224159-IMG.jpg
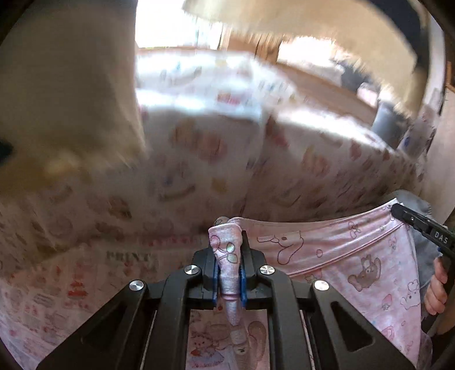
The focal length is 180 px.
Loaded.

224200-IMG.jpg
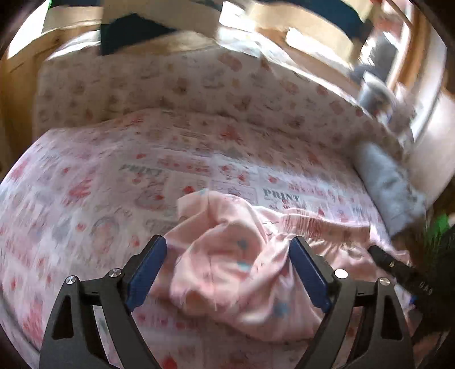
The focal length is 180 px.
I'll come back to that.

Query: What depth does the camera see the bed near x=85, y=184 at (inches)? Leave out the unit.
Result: 6.0
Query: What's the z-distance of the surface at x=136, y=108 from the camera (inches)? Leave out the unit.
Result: 11.8
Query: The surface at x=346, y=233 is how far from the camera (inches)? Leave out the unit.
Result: 5.5
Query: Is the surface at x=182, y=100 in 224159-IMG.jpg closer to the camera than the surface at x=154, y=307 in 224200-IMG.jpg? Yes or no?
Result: No
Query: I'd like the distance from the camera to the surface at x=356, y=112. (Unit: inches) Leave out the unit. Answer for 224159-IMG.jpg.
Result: 12.3
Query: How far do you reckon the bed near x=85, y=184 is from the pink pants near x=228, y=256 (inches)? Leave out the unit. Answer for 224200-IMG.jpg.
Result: 6.8
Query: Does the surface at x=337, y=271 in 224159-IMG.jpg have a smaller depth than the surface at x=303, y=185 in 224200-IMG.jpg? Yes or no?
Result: Yes
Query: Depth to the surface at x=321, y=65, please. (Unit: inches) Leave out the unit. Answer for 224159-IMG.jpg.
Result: 15.7
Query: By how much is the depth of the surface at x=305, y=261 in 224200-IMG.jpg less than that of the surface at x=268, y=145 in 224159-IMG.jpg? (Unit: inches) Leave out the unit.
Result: 2.5
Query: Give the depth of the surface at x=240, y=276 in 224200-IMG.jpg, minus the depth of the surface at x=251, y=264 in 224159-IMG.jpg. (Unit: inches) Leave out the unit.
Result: 0.9
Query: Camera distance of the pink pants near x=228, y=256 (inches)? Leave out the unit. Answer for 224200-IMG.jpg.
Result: 4.5
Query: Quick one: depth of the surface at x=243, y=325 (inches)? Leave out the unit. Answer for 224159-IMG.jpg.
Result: 4.2
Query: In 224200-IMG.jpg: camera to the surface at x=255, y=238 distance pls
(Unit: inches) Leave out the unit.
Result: 4.7
